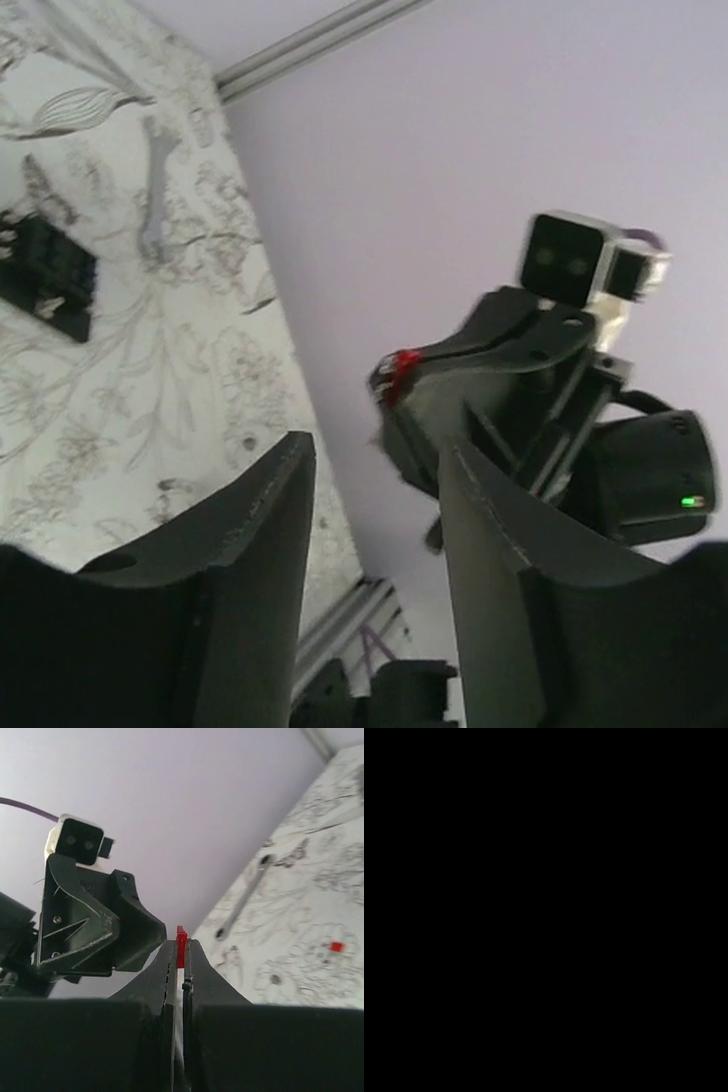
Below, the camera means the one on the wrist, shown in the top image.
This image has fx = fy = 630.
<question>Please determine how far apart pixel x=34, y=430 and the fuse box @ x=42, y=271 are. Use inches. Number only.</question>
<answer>4.3</answer>
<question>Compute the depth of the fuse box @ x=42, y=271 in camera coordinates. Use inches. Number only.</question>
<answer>17.2</answer>
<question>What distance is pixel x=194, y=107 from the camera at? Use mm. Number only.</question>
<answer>770</answer>
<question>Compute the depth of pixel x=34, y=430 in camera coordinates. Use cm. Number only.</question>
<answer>41.6</answer>
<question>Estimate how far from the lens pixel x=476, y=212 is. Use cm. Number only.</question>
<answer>80.5</answer>
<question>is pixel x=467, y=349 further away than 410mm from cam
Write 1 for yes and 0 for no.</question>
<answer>0</answer>
